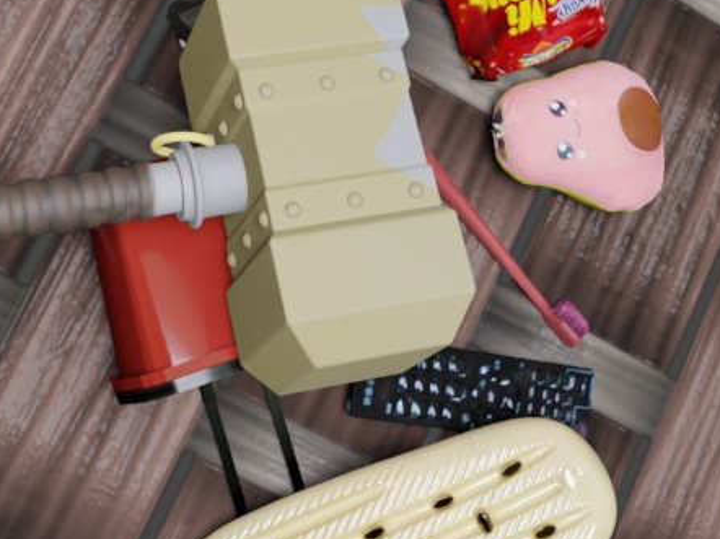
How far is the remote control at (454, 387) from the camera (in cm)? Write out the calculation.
Edges: (348, 387), (588, 421)
True span parallel to the image plane ≈ 13.9 cm
Apparent span = sqrt((588 - 348)^2 + (421 - 387)^2) = 242 px
Focal length ≈ 1490 px
Distance from the camera = focal length * true span / apparent span = 1490 * 13.9 / 242 = 85.6 cm
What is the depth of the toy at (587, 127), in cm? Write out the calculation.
Edges: (490, 133), (663, 133)
True span parallel to the image plane ≈ 10.1 cm
Apparent span = 663 - 490 = 173 px
Distance from the camera = focal length * true span / apparent span = 1490 * 10.1 / 173 = 87.0 cm
